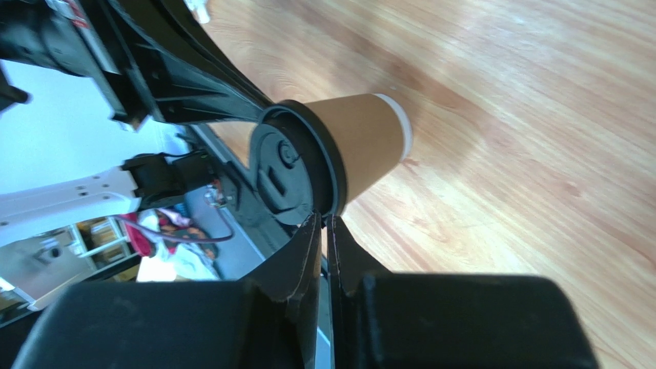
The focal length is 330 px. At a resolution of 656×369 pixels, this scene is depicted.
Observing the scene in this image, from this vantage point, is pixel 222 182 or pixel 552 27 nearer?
pixel 552 27

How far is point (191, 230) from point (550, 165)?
0.87 m

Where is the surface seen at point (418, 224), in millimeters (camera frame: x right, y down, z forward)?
(82, 35, 284)

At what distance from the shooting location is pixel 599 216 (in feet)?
0.59

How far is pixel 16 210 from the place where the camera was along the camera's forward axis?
410 mm

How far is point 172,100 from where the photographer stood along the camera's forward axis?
0.24 m

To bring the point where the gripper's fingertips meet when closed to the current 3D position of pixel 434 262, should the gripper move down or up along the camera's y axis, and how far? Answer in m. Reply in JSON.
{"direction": "down", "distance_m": 0.052}

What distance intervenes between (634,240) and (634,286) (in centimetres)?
2.9

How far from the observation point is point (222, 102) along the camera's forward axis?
0.24m

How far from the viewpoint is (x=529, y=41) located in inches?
6.86

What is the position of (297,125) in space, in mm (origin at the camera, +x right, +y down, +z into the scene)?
(-16, -35, 201)

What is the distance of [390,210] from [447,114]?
0.362 feet

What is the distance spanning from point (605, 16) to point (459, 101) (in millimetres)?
81

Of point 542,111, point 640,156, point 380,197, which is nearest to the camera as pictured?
point 640,156

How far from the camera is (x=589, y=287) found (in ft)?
0.65

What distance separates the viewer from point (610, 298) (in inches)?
7.47

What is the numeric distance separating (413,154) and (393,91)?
0.167ft

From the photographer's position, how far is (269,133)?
0.21 m

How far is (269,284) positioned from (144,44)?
19.3 centimetres

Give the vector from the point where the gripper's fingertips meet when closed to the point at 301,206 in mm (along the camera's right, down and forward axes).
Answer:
(-14, -2, 60)

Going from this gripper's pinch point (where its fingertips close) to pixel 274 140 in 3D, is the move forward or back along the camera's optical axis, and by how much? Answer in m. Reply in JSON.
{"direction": "forward", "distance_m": 0.055}

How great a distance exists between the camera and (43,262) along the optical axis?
2.936 ft

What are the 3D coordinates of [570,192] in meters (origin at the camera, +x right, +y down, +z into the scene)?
(0.140, 0.005, 0.186)

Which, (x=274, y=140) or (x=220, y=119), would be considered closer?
(x=274, y=140)

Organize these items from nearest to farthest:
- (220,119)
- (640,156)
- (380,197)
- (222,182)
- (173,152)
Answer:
(640,156)
(220,119)
(380,197)
(222,182)
(173,152)

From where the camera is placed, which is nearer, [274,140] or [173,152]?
[274,140]

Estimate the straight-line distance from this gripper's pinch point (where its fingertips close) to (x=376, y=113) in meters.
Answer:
0.11
